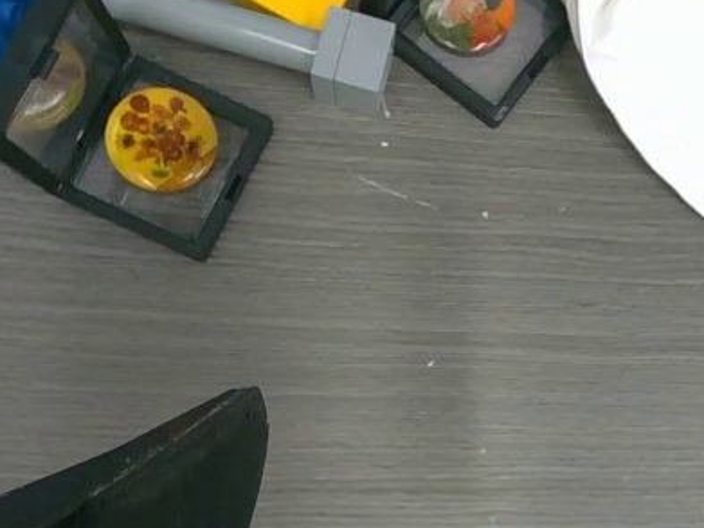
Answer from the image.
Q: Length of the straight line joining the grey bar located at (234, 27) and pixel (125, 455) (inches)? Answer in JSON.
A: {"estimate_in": 10.5}
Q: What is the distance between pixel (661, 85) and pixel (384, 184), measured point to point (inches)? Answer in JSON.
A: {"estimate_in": 5.6}
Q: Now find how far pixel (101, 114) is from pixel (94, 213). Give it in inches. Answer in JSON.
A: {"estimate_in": 1.7}
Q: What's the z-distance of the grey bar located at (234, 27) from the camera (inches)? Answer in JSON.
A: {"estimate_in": 13.7}
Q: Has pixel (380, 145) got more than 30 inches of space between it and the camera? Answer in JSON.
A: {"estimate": false}
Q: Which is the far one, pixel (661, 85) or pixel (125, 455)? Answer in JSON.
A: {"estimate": "pixel (661, 85)"}
